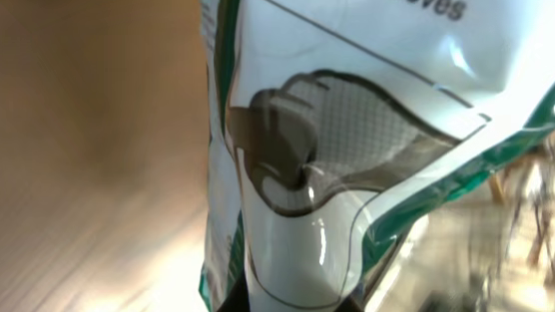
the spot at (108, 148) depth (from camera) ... 279 mm
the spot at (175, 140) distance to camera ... 306 mm
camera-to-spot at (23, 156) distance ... 250 mm
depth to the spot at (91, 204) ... 276 mm
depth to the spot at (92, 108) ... 270 mm
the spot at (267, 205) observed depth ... 49 mm
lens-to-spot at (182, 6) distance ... 300 mm
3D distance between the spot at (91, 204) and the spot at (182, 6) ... 195 mm
